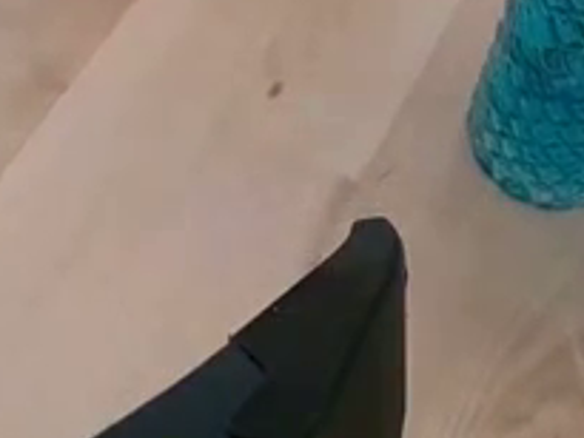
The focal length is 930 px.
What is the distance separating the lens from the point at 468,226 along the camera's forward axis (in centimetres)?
27.8

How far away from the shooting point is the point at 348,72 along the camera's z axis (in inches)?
11.66

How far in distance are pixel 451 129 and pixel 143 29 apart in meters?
0.10

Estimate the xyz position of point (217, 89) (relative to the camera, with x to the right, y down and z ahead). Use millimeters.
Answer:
(-23, -41, 295)

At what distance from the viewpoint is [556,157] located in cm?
24.5

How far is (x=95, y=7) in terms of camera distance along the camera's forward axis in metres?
0.31

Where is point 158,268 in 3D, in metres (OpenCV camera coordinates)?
(-0.037, 0.014, 0.276)

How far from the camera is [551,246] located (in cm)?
27.5

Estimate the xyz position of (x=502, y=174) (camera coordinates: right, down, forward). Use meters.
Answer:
(0.063, -0.013, 0.272)

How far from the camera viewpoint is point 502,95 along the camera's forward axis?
0.24 meters

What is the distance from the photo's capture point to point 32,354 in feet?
0.88

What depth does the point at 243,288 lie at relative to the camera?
0.898 ft

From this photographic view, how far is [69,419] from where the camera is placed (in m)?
0.26
